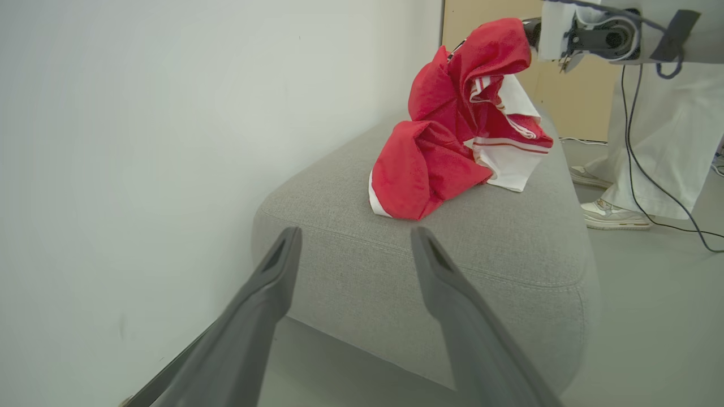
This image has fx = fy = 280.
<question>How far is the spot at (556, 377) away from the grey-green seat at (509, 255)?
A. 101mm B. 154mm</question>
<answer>B.</answer>
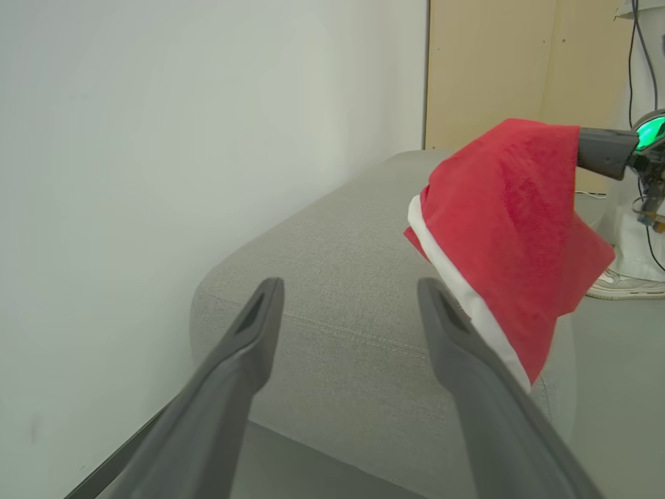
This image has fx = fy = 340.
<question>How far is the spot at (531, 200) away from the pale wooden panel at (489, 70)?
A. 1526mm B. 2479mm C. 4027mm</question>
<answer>A.</answer>
